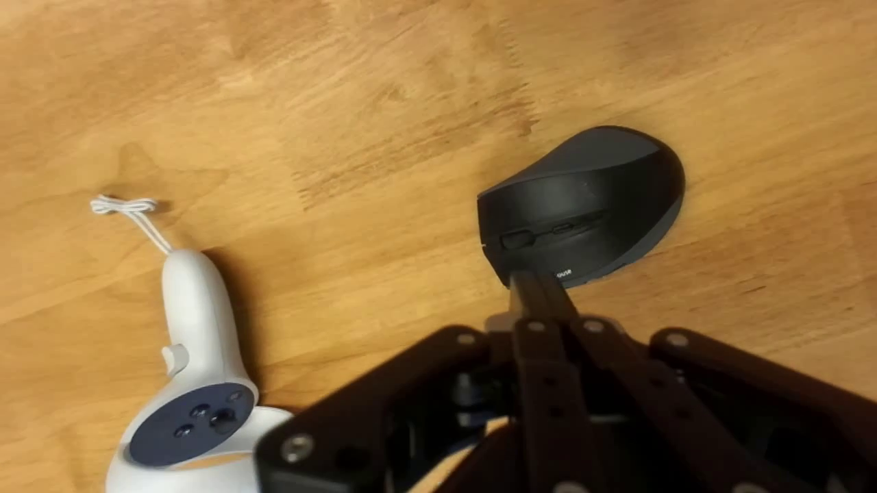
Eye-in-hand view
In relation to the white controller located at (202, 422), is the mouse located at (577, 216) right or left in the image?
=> right
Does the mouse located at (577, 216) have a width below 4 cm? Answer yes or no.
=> No
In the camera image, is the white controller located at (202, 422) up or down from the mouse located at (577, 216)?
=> down
